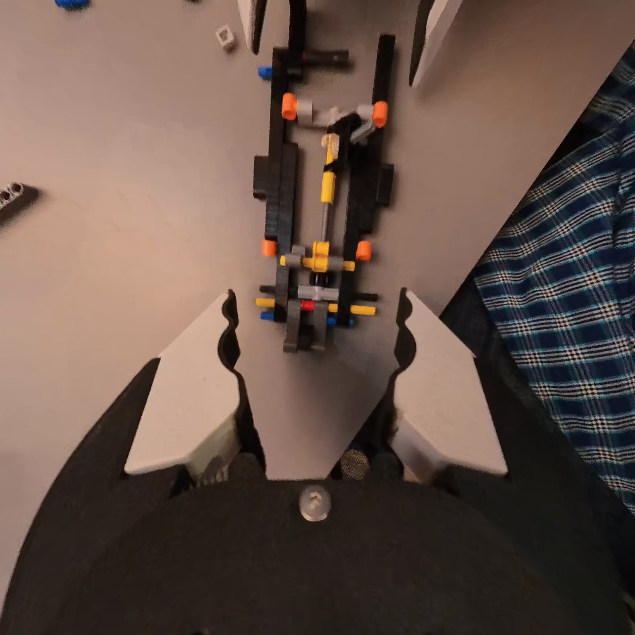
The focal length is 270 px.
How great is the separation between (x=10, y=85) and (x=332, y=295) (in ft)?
0.723

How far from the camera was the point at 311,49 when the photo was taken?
0.150 m

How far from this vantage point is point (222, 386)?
78 mm

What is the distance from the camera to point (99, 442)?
0.063m

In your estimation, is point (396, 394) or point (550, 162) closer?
point (396, 394)

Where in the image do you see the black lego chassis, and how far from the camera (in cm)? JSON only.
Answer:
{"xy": [355, 198], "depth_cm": 15.1}

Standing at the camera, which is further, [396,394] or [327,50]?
[327,50]

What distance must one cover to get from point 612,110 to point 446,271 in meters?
0.169

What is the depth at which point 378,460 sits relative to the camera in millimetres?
59

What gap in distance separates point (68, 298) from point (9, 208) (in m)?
0.059

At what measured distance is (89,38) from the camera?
15.0cm

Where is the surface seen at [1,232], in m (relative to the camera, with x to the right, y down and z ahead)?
(-0.193, -0.052, 0.163)

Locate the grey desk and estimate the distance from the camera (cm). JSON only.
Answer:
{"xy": [137, 172], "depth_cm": 15.9}

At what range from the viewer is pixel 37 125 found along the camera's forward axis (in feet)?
0.509

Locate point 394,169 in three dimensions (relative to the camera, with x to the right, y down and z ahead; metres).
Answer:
(0.046, -0.088, 0.159)

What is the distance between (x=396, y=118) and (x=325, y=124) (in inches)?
1.68

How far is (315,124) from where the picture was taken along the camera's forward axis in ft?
0.490

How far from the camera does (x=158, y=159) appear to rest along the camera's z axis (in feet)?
0.518

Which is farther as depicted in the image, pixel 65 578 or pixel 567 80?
pixel 567 80
